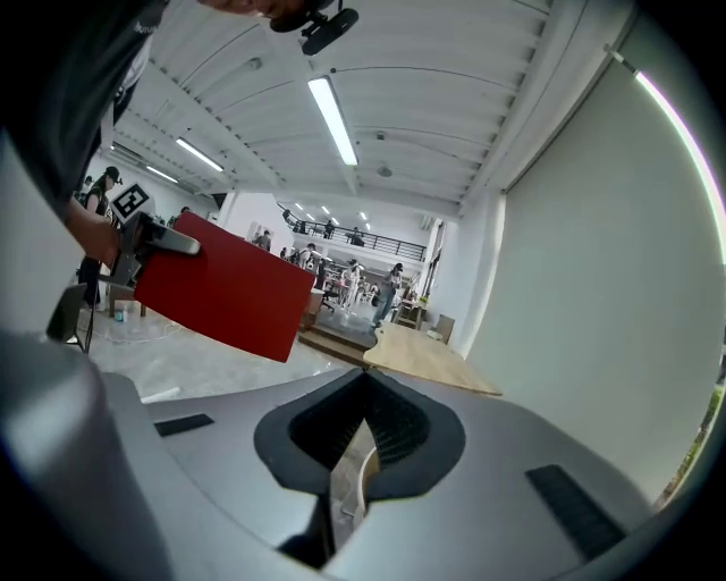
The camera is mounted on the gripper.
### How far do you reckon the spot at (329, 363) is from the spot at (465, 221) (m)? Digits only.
2.81

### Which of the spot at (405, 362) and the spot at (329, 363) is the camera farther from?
spot at (329, 363)

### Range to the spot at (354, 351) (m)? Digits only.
2.49

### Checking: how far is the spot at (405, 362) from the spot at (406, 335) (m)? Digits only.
0.72

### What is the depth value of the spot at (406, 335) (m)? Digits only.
1.59

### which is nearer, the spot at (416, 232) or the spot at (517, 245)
spot at (517, 245)

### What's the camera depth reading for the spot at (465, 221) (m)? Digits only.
2.31

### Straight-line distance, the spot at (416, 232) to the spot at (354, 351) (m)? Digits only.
3.73

